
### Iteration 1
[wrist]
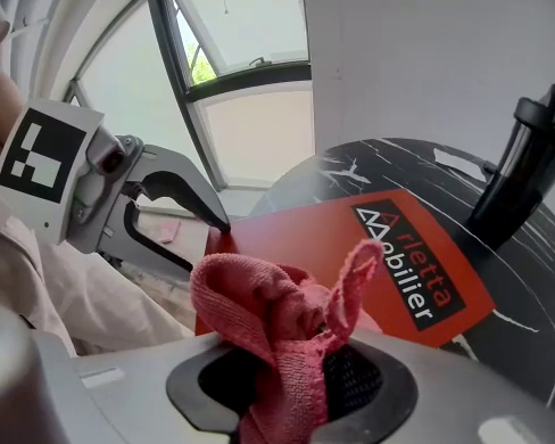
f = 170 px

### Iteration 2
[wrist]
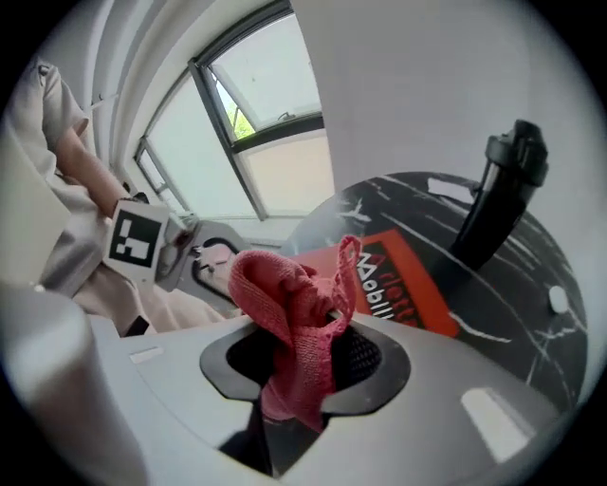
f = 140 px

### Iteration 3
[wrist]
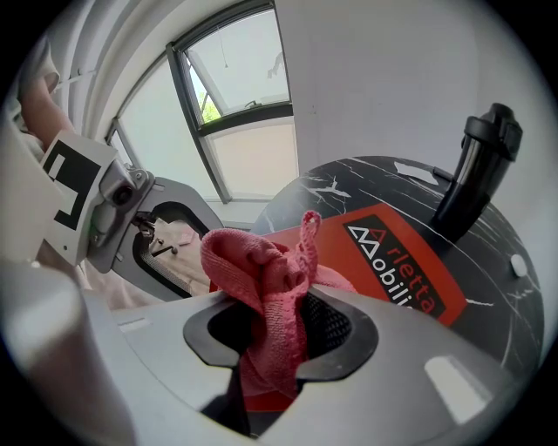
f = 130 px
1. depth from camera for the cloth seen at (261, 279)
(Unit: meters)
Approx. 0.080 m.
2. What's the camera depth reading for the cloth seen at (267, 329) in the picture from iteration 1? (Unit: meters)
Approx. 0.079 m.
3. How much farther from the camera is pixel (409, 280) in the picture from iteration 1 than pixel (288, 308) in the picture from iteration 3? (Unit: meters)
0.041 m.
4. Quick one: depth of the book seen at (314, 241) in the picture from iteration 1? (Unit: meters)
Approx. 0.156 m.
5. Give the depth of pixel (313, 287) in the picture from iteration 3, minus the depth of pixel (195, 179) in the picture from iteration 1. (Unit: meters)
-0.077 m.
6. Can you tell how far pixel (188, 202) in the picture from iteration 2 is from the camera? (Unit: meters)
Approx. 2.048 m.
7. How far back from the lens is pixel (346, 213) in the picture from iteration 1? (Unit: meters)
Approx. 0.173 m.
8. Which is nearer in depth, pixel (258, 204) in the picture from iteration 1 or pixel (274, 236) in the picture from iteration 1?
Pixel (274, 236) in the picture from iteration 1.
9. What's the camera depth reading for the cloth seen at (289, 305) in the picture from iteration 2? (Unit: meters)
Approx. 0.087 m.
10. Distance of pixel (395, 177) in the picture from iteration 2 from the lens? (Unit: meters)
Approx. 0.386 m.
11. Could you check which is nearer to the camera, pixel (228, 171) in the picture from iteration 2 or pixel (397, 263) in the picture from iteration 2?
Pixel (397, 263) in the picture from iteration 2.
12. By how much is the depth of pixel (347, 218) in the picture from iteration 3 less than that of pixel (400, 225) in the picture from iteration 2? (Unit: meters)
0.099 m.
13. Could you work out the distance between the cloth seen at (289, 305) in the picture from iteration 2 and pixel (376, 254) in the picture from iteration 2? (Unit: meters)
Approx. 0.151 m.
